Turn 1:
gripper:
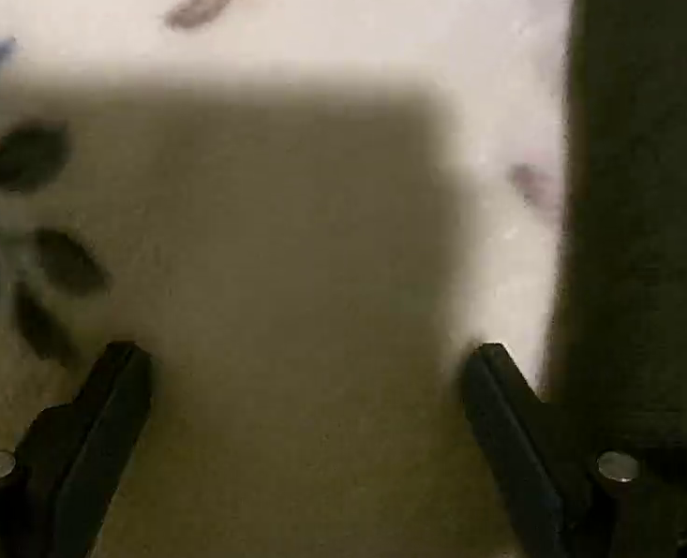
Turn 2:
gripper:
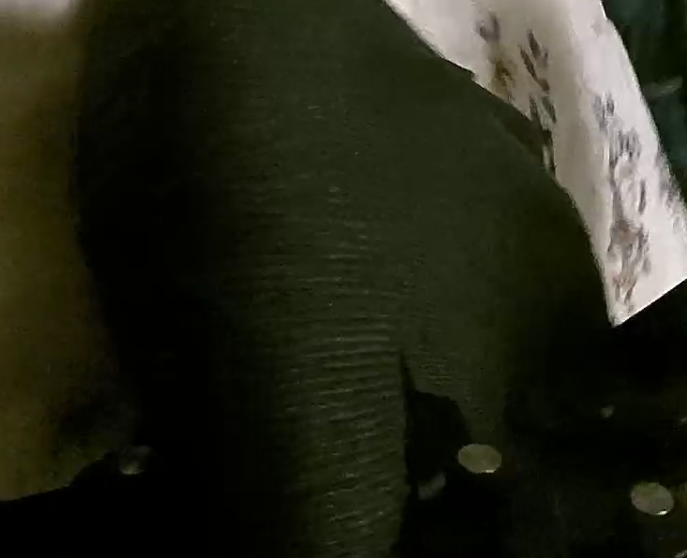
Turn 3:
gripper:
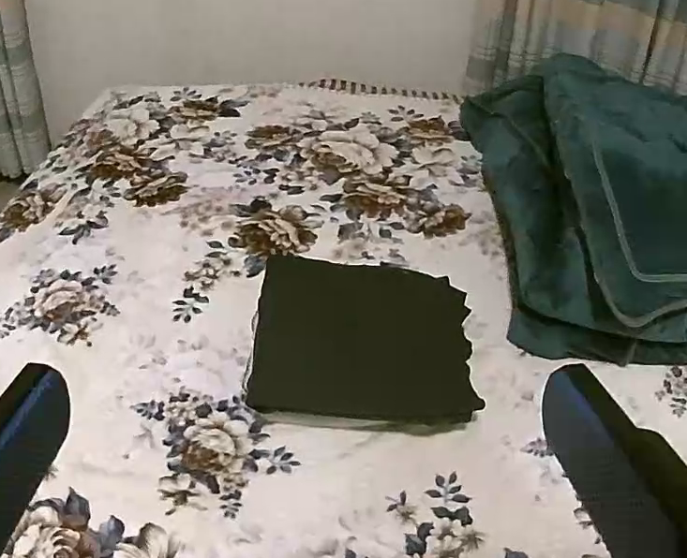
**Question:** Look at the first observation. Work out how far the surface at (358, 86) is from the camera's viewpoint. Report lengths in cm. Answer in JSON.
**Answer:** {"result_cm": 11.2}

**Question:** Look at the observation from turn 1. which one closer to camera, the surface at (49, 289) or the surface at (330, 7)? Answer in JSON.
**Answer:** {"result": "surface at (49, 289)"}

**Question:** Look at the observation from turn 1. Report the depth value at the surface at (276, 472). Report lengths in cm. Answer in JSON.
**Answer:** {"result_cm": 10.3}

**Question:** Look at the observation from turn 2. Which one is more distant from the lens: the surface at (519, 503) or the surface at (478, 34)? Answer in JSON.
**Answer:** {"result": "surface at (478, 34)"}

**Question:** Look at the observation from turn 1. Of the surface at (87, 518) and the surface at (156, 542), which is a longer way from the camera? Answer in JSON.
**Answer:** {"result": "surface at (156, 542)"}

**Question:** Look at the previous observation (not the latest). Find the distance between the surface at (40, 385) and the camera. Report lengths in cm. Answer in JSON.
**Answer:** {"result_cm": 9.2}

